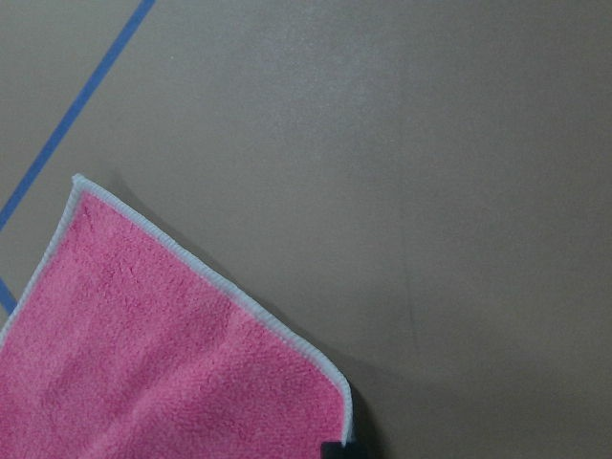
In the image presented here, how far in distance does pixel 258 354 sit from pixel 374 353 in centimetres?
5.2

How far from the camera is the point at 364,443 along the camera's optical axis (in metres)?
0.18

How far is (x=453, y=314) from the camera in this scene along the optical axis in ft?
0.59

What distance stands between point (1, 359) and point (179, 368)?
0.14 m

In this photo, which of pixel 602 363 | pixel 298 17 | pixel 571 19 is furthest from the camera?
pixel 298 17

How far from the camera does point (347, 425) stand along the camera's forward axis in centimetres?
17.7

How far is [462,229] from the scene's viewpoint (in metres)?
0.18

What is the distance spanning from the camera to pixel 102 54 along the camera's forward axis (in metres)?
0.28

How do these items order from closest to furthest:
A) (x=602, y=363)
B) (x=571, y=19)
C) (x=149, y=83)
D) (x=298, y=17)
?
(x=602, y=363), (x=571, y=19), (x=298, y=17), (x=149, y=83)

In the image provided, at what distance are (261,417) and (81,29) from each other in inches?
10.65

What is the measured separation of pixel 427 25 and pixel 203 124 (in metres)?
0.12

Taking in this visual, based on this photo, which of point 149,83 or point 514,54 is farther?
point 149,83

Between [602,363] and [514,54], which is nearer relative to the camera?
[602,363]

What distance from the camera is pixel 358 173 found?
20.4cm

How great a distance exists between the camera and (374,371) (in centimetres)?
18.6

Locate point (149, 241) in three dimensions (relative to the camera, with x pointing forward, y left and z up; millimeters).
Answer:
(237, 84, -7)

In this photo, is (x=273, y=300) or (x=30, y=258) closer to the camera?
(x=273, y=300)

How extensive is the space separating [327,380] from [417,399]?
1.48 inches

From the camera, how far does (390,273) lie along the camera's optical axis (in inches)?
7.52

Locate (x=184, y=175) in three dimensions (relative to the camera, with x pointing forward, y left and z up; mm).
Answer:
(241, 67, 29)

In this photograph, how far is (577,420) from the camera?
158 millimetres

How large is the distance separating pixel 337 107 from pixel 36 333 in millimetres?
215

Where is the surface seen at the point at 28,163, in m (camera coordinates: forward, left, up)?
(0.290, 0.183, 0.043)
